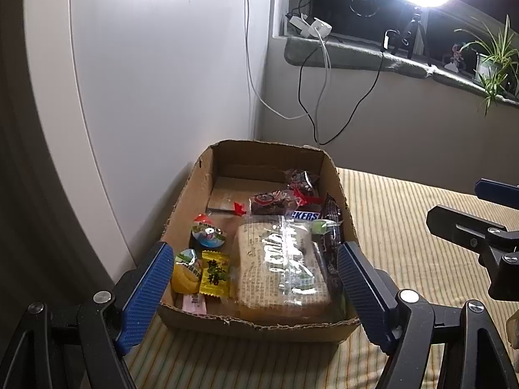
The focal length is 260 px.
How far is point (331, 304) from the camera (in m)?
0.190
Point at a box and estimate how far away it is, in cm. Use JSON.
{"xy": [240, 160], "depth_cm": 37.6}
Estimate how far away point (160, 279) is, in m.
0.094
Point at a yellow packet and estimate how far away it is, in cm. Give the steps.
Position in the image: (215, 263)
Endpoints: (202, 273), (228, 275)
Size in the image = √((228 - 202)² + (275 - 273)²) = 26 px
Physical size ≈ 2.4 cm
Distance from the camera = focal length · physical size / size in the image = 260 · 2.4 / 26 = 24.0 cm
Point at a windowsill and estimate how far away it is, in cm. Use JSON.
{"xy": [351, 55], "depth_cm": 59.6}
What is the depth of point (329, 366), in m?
0.168
